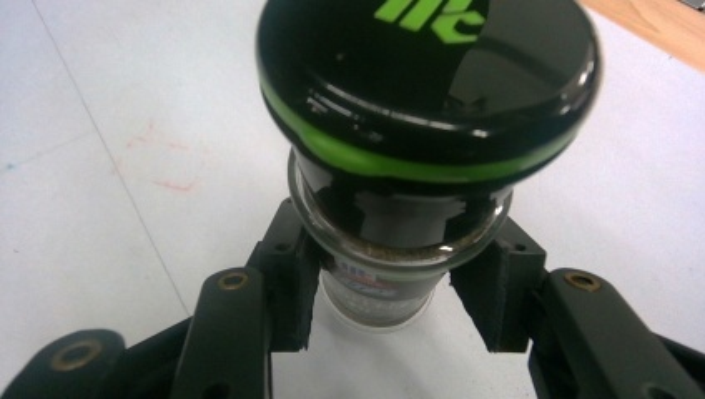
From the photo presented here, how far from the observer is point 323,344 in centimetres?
13.9

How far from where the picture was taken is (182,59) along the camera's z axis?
0.706ft

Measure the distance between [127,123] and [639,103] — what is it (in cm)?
27.9

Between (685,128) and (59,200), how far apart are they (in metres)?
0.317

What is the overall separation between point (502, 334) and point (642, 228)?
5.38 inches

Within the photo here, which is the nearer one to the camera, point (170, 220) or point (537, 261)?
point (537, 261)

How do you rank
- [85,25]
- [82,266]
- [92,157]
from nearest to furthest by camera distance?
[82,266] < [92,157] < [85,25]

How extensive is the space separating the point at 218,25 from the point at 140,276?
0.538ft

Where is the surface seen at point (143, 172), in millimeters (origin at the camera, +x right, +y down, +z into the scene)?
(-102, -13, 177)

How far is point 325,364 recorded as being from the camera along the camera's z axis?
13.5cm

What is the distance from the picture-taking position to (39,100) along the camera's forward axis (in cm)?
19.9

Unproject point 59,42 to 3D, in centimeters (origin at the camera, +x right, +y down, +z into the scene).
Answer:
(-18.1, -9.7, 22.2)

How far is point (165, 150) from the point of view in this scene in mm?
183

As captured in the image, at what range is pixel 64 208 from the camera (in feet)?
0.547

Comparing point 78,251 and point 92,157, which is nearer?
point 78,251

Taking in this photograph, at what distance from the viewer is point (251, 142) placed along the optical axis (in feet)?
0.610

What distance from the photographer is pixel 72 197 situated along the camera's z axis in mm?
170

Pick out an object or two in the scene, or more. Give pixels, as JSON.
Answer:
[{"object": "spice jar", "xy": [399, 241]}]
